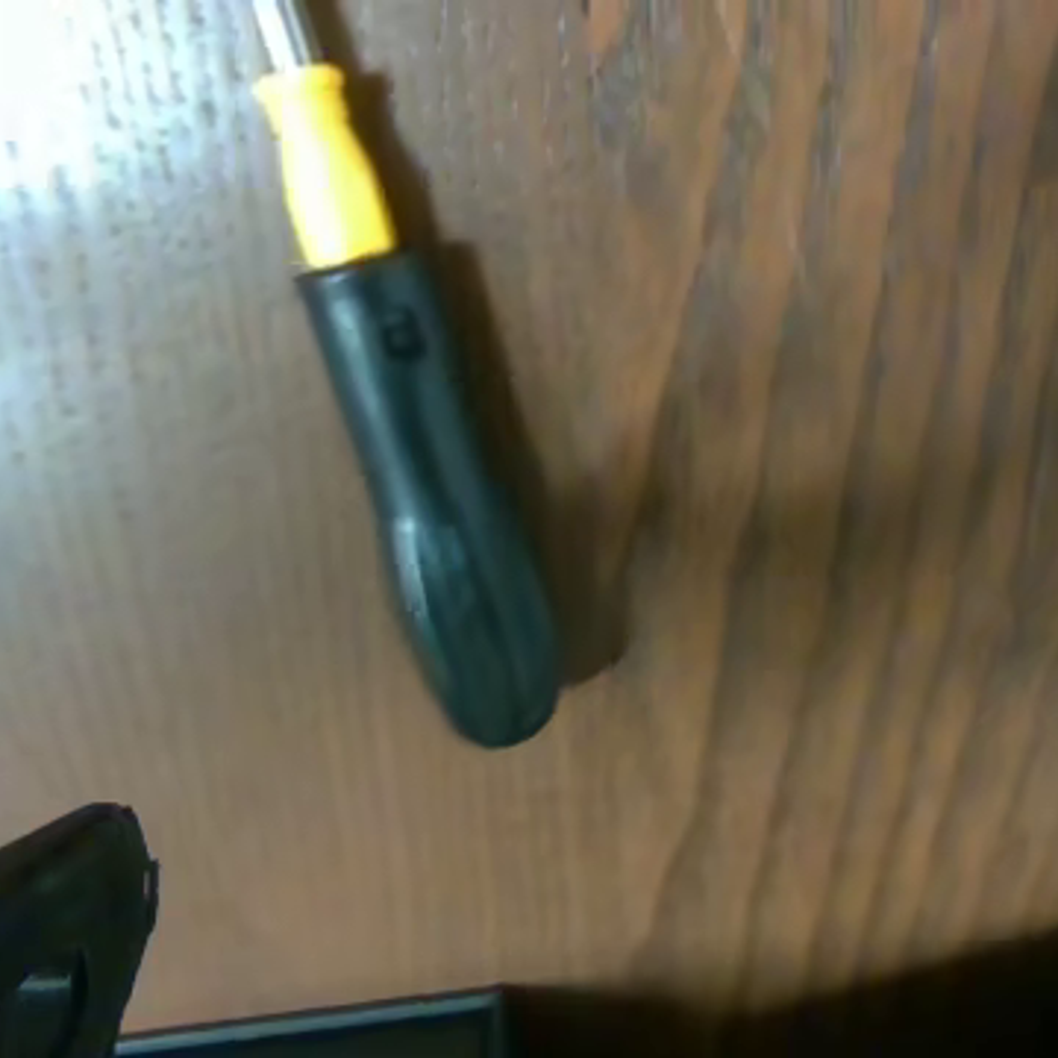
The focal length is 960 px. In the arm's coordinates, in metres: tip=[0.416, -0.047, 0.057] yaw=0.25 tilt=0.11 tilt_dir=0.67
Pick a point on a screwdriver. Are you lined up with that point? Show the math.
Screwdriver: pixel (465, 571)
Spot straight below the gripper: (572, 570)
Gap right in the picture ≈ -0.016 m
Gap up in the picture ≈ 0.008 m
Picture right, in the arm's axes = (cos(yaw), sin(yaw)) = (cos(0.25), sin(0.25)) = (0.969, 0.247)
Picture up, in the arm's axes = (-sin(yaw), cos(yaw)) = (-0.247, 0.969)
Move = gap right · picture right + gap up · picture up = -0.016 · (0.969, 0.247) + 0.008 · (-0.247, 0.969) = (-0.017, 0.004) m
New position = tip + move = (0.416, -0.047) + (-0.017, 0.004) = (0.399, -0.043) m
Distance to move = √((-0.017)² + 0.004²) = 0.017 m
Lined up (within 0.02 m)? 0.017 < 0.02, so yes
